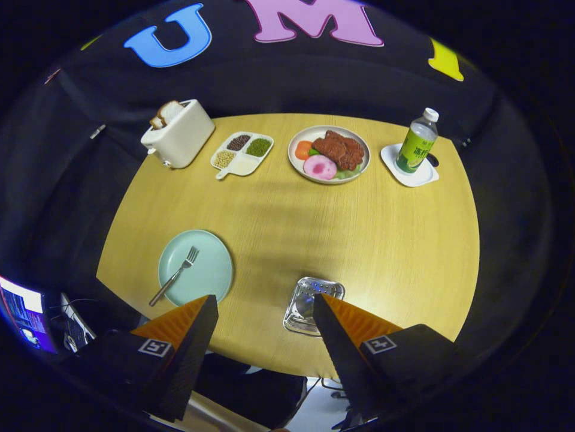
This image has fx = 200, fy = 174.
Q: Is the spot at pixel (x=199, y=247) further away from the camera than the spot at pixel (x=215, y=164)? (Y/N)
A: N.
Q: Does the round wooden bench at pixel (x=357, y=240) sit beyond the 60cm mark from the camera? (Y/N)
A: N.
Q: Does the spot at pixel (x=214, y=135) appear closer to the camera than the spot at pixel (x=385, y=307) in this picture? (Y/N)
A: N.
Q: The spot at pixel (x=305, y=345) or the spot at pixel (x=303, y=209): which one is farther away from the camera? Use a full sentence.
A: Between the spot at pixel (x=305, y=345) and the spot at pixel (x=303, y=209), the more distant from the lens is the spot at pixel (x=303, y=209).
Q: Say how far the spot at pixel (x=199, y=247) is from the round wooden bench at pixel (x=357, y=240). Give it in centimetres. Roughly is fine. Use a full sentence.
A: The distance separating the spot at pixel (x=199, y=247) and the round wooden bench at pixel (x=357, y=240) is roughly 35cm.
